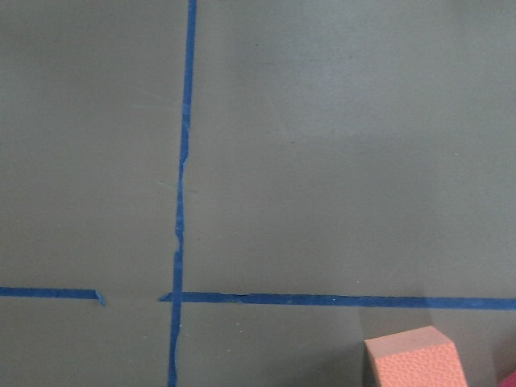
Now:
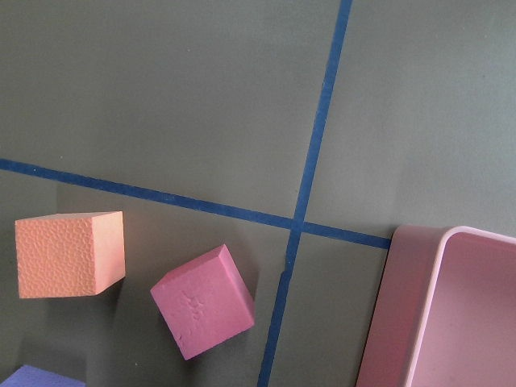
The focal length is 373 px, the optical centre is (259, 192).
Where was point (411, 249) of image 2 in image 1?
out of view
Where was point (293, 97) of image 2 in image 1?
out of view
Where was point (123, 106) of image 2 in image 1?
[405, 220]
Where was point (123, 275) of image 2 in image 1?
out of view
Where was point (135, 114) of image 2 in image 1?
[420, 226]
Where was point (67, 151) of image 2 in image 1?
[361, 275]
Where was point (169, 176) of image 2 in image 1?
[471, 280]
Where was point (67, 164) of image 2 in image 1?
[364, 288]
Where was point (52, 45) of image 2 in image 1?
[325, 180]
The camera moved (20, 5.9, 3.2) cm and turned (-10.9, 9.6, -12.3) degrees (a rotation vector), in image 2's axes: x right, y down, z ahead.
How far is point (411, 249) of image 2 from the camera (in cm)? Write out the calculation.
Match in image 1: out of view, so can't triangulate
Depth ≈ 29.2 cm
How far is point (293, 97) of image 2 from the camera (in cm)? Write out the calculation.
Match in image 1: out of view, so can't triangulate
Depth ≈ 34.0 cm
